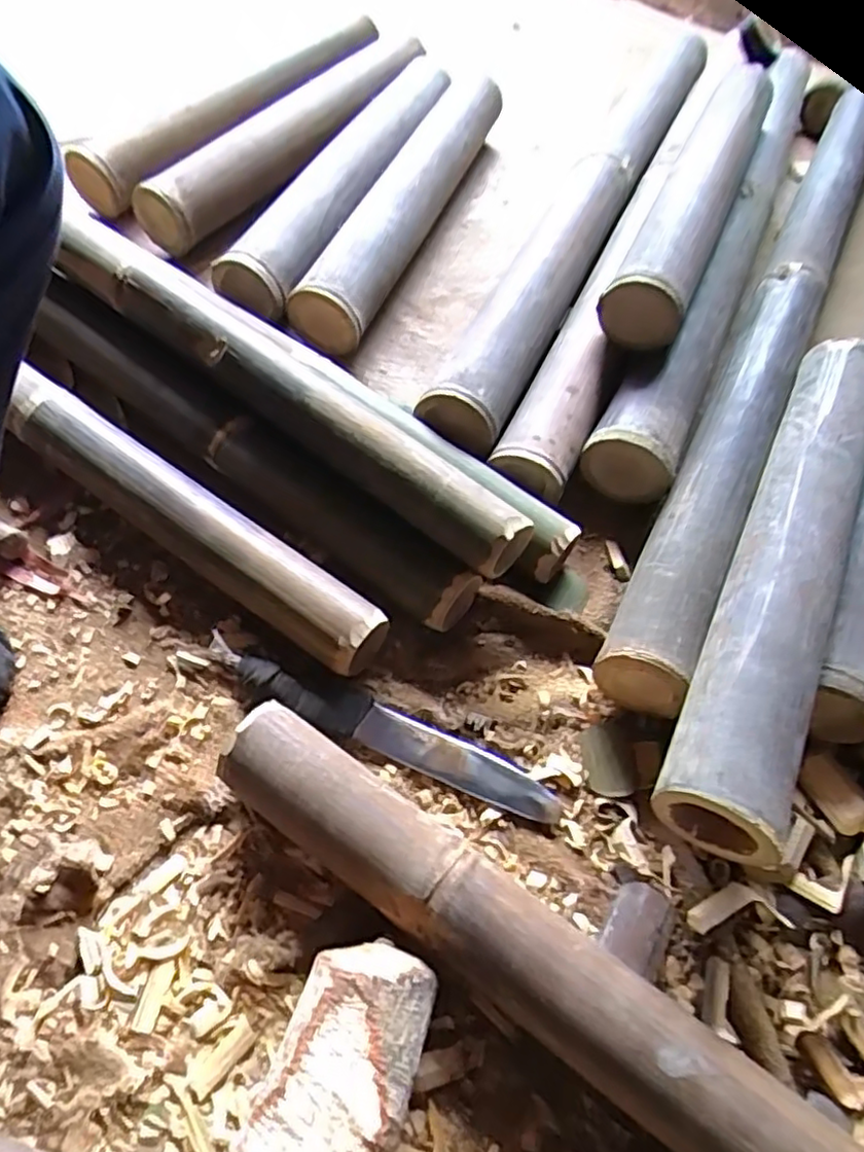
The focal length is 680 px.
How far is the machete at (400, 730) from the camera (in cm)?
50.3
